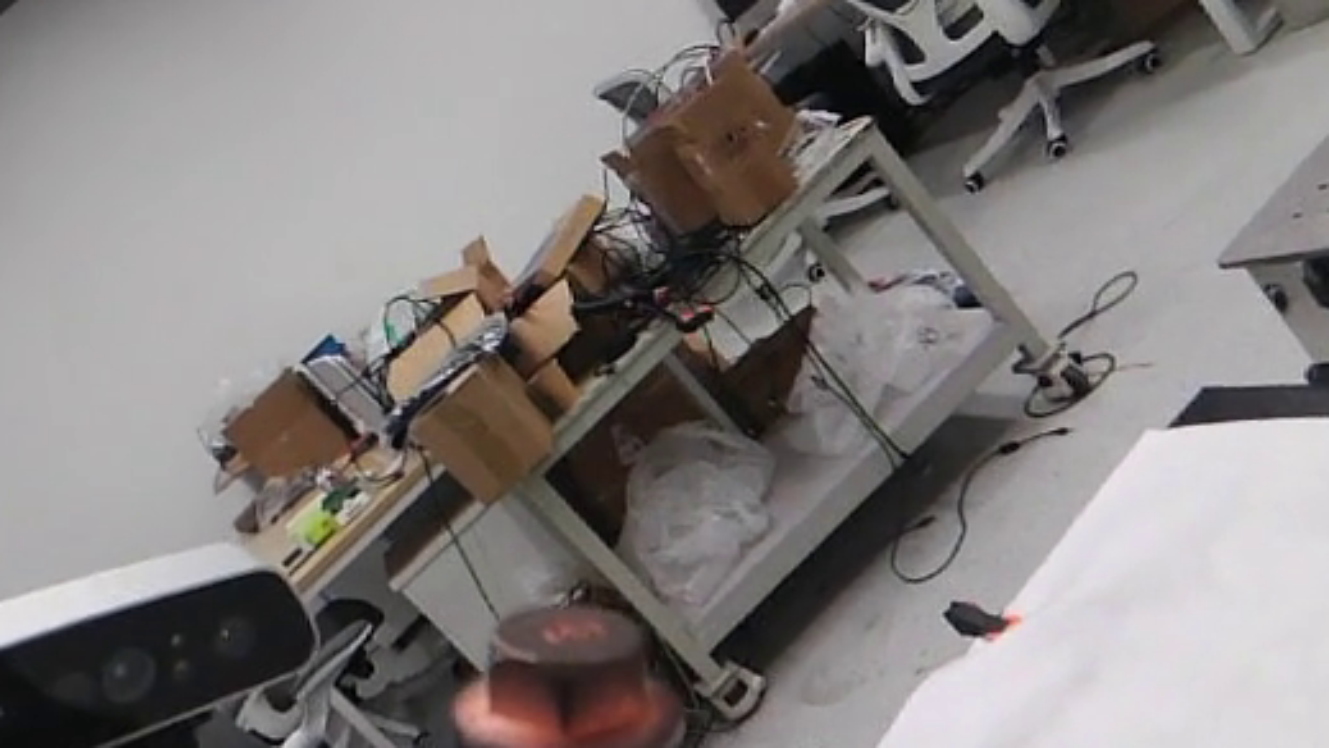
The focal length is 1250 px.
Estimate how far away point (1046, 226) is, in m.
3.23
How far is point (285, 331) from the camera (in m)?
3.83
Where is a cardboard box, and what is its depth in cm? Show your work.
Position in the image: (485, 431)
Endpoints: (448, 389), (529, 470)
Span in the image = √((529 - 448)² + (470 - 389)²) = 115 px
True span ≈ 22.3 cm
Distance = focal length × true span / span in the image = 1250 × 22.3 / 115 = 242.4 cm
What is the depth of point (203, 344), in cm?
378.5
